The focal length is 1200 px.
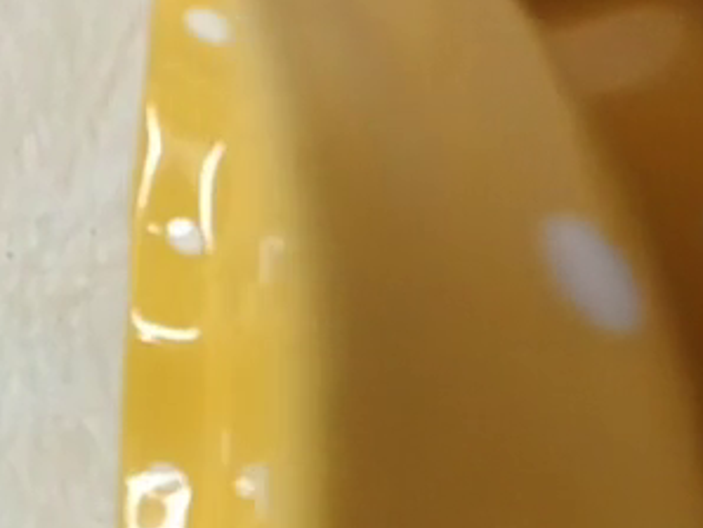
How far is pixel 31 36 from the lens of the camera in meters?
0.388

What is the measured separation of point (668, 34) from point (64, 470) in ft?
0.869

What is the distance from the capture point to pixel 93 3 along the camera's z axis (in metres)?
0.347

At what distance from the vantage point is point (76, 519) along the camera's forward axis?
352 mm

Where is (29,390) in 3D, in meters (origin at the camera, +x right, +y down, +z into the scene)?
(-0.104, 0.040, 0.383)

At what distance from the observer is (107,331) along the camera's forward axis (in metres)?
0.334

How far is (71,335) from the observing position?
35.5 cm

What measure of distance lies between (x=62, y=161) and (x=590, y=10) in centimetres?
24.0

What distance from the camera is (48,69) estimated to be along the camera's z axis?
376 millimetres

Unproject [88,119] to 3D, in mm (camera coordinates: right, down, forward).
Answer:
(-77, -42, 348)

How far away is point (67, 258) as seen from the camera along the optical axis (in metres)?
0.359

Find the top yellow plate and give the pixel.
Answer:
[449,416]

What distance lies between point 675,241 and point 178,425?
102 millimetres

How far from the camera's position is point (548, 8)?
0.527 feet
